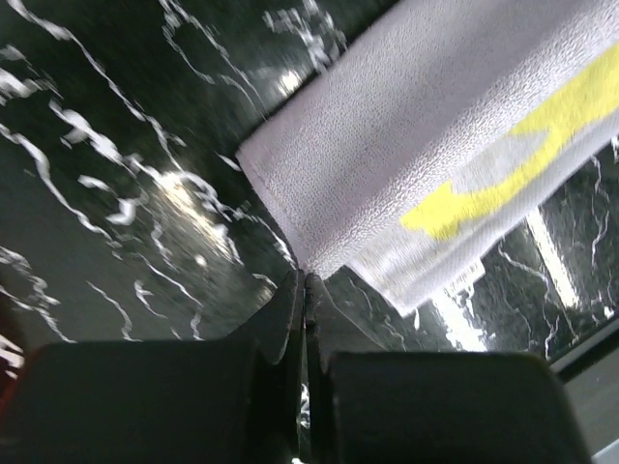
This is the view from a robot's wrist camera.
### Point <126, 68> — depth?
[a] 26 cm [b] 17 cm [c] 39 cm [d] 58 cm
b

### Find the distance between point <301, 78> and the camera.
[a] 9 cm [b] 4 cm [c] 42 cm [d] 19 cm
d

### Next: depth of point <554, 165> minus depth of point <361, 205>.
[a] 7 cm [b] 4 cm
a

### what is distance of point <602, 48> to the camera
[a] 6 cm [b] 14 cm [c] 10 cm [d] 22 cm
b

